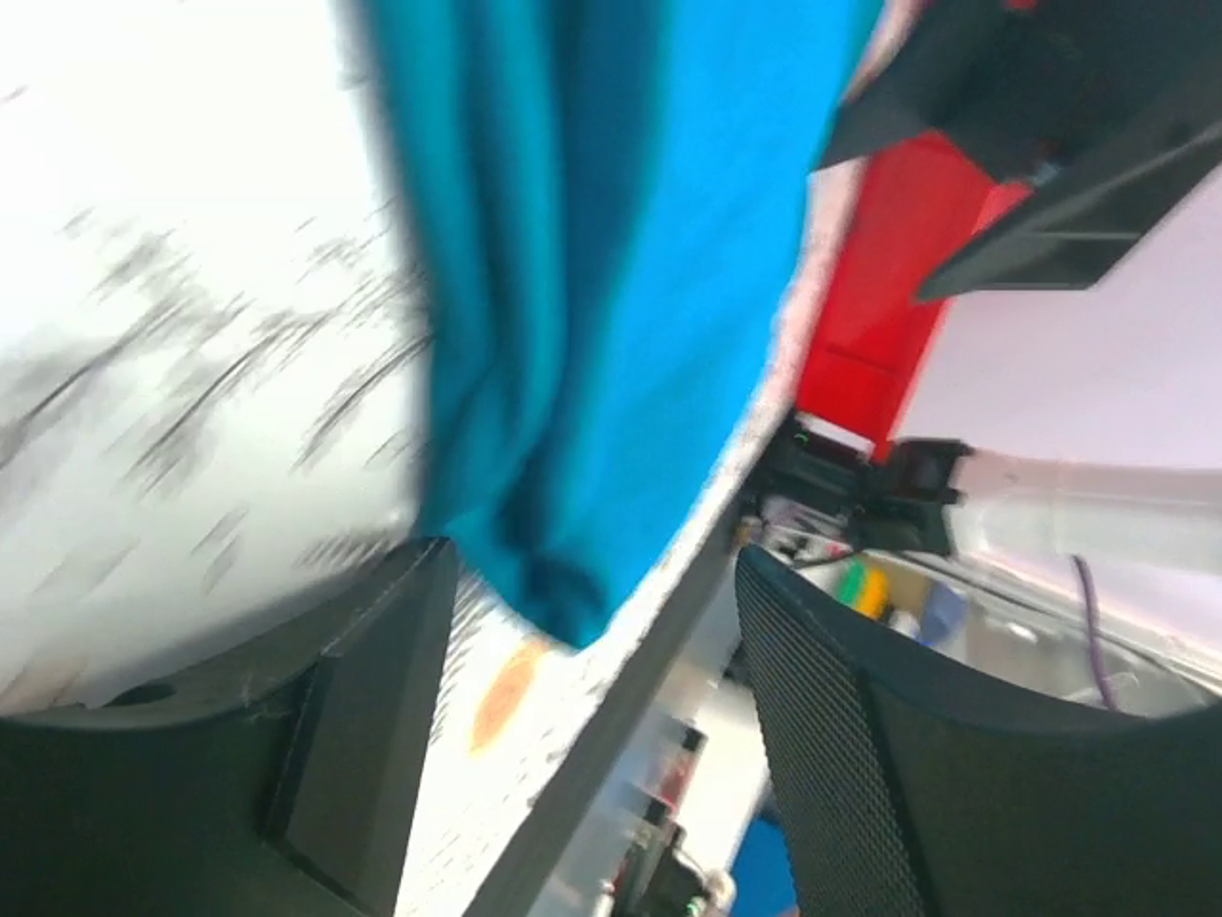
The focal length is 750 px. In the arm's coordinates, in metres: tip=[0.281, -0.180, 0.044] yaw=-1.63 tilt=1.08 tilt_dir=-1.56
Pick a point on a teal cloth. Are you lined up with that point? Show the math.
Teal cloth: pixel (608, 153)
Where the gripper would land, going straight down: (545, 536)
Error right in the image ≈ 0.013 m
Error up in the image ≈ 0.075 m
Image right, in the arm's axes = (cos(yaw), sin(yaw)) = (cos(-1.63), sin(-1.63)) = (-0.059, -0.998)
Image up, in the arm's axes = (-sin(yaw), cos(yaw)) = (0.998, -0.059)
Move = error right * image right + error up * image up = 0.013 * (-0.059, -0.998) + 0.075 * (0.998, -0.059) = (0.074, -0.017) m
Goal = tip + move = (0.281, -0.180) + (0.074, -0.017) = (0.355, -0.197) m
Distance to move = sqrt(0.074^2 + (-0.017)^2) = 0.076 m
Lined up (within 0.02 m)? 0.076 >= 0.02, so no
